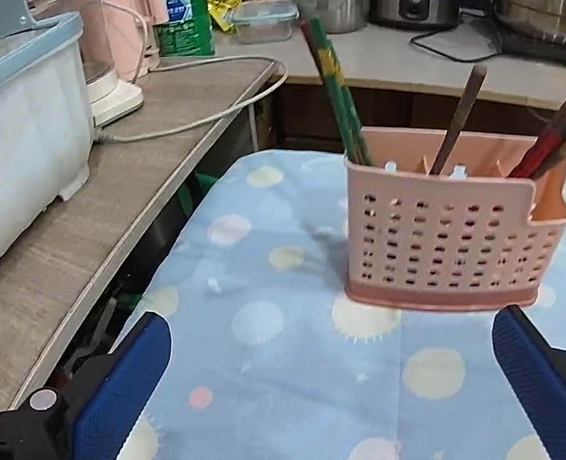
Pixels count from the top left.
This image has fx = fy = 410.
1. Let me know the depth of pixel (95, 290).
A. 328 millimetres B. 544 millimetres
A
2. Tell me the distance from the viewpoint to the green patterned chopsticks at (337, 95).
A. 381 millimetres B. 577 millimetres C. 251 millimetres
C
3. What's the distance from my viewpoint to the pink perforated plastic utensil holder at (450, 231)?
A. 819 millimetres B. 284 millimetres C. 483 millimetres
B
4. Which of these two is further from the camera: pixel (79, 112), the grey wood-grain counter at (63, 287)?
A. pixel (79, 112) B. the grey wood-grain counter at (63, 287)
A
